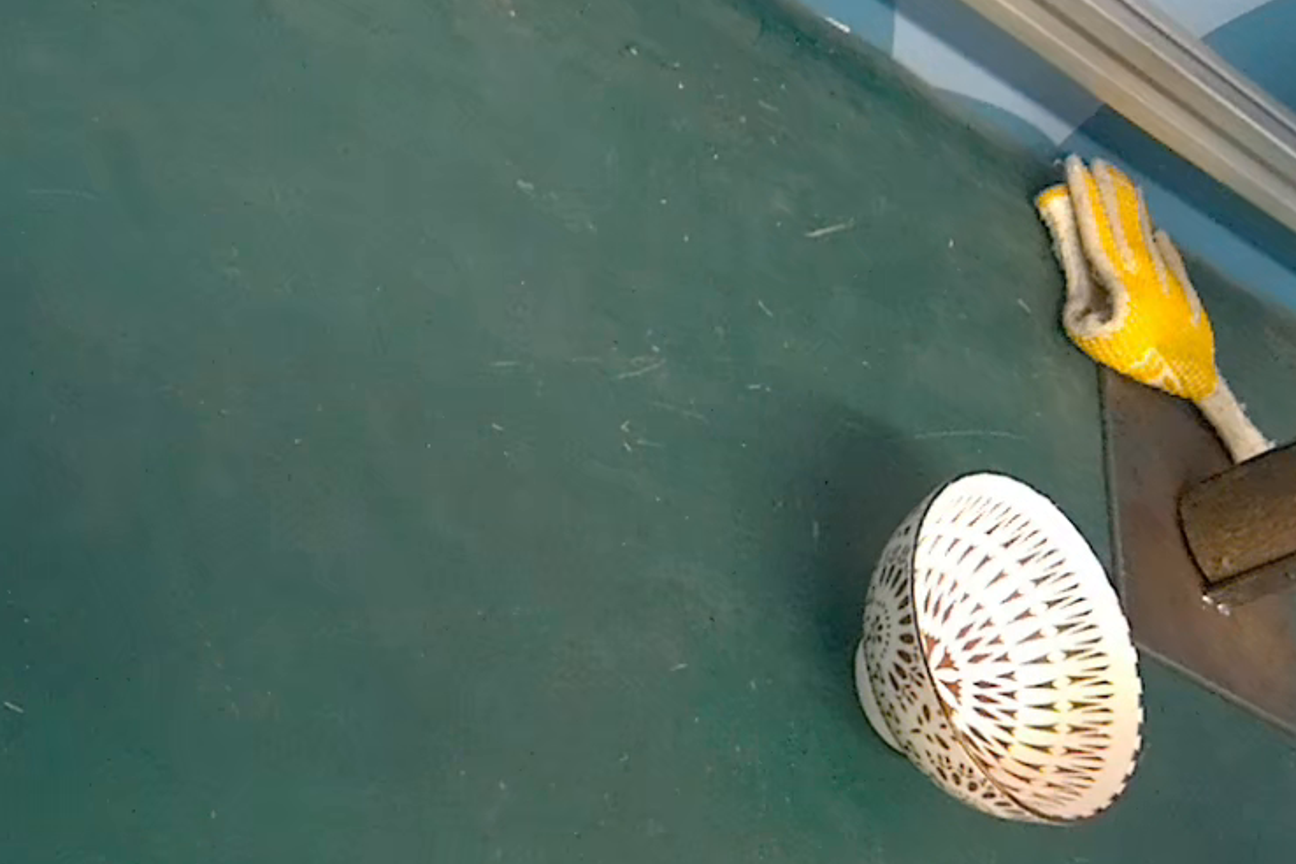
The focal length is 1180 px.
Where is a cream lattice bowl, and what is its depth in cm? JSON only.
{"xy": [994, 631], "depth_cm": 40.2}
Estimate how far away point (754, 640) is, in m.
0.397
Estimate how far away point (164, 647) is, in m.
0.291
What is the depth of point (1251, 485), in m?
0.531
